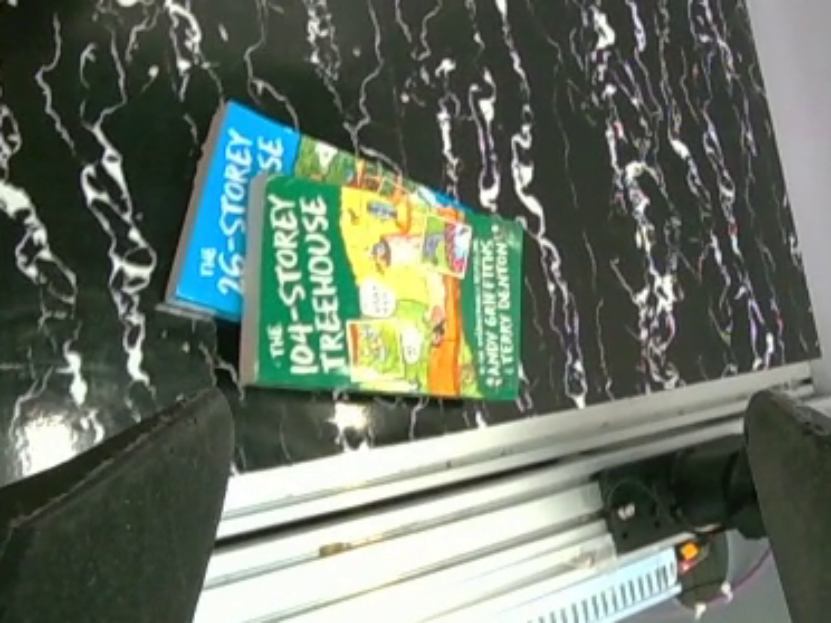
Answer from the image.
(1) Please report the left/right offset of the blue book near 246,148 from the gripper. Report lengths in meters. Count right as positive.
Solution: -0.167
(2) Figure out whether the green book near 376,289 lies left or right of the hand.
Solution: left
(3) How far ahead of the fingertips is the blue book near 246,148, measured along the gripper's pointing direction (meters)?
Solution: 0.342
